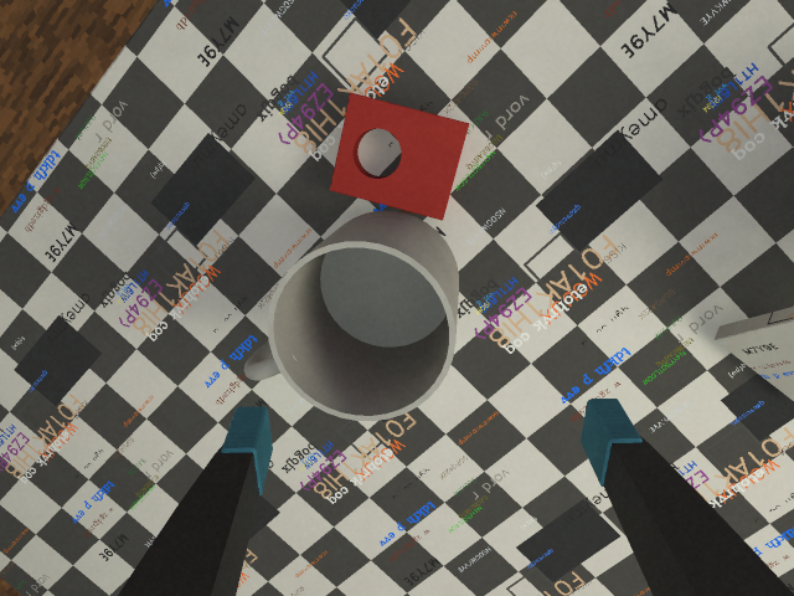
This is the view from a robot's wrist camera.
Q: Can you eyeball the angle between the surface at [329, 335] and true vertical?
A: ~0 deg
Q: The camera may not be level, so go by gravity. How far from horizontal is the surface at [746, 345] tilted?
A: ~51 deg
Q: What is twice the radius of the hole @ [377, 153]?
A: ~2.8 centimetres
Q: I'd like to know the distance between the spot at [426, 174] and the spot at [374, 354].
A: ~11.6 centimetres
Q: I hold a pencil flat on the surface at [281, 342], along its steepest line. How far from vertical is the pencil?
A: ~1 deg
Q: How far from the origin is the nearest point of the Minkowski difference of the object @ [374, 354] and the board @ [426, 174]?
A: ~0.4 centimetres
